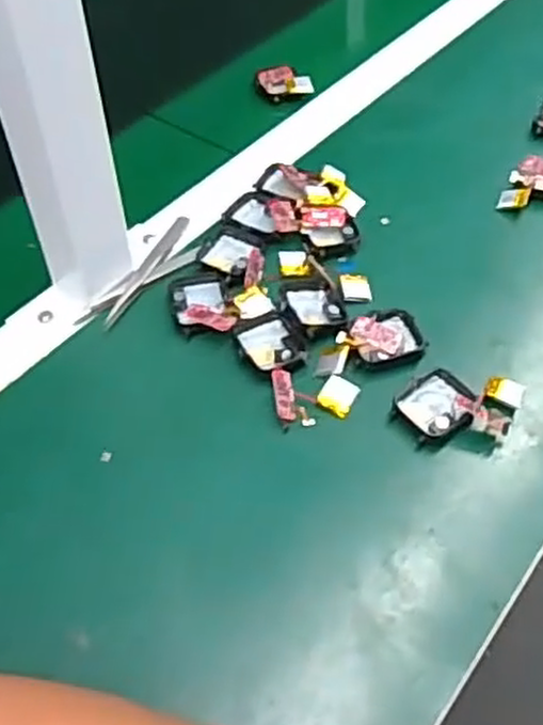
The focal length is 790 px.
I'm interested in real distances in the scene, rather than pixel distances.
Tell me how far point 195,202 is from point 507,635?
0.736 metres

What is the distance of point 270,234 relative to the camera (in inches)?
21.11

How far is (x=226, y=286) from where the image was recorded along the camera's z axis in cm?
50.9

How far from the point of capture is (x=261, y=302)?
1.640 feet

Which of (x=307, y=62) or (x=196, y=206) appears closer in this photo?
(x=196, y=206)

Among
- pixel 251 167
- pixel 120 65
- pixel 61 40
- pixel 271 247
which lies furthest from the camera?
pixel 120 65

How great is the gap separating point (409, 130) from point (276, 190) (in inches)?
6.02

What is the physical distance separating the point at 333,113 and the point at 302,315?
0.225 metres

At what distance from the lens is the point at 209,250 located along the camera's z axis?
1.731 ft

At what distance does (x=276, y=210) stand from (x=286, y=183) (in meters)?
0.030

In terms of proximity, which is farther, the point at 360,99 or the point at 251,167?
the point at 360,99

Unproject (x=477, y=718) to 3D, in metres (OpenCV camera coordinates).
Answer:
(0.257, 0.441, 0.997)

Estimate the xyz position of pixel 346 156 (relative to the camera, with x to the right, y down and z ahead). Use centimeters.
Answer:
(5.8, -16.0, 60.2)

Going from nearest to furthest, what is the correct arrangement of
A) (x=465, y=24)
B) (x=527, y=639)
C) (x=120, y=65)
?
1. (x=465, y=24)
2. (x=120, y=65)
3. (x=527, y=639)

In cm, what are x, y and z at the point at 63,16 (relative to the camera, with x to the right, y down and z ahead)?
(-10.0, -16.7, 37.4)

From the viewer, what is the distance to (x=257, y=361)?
0.473 meters

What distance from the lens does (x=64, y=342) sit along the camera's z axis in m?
0.492

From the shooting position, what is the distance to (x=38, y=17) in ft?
1.196

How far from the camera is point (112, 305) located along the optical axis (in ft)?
1.644

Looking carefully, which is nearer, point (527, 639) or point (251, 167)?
point (251, 167)

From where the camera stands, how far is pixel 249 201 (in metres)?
0.560

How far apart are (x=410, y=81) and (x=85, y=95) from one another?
0.364 m

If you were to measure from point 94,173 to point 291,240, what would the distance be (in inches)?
5.85
